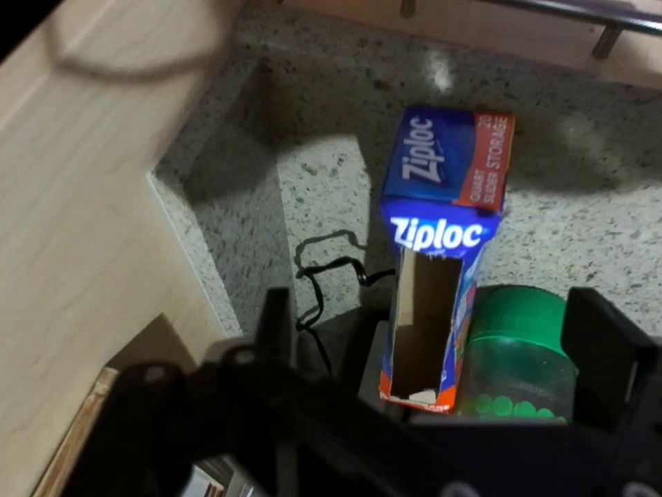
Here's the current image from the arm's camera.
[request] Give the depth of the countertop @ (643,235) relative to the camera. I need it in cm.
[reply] Estimated at 34 centimeters.
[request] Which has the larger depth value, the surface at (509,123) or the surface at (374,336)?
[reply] The surface at (374,336) is further.
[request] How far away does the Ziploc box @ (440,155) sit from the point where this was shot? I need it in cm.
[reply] Depth: 27 centimeters.
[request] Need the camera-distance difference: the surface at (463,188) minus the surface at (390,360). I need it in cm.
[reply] I'd say -12 centimeters.
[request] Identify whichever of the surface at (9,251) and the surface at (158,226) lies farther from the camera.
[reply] My answer is the surface at (158,226).
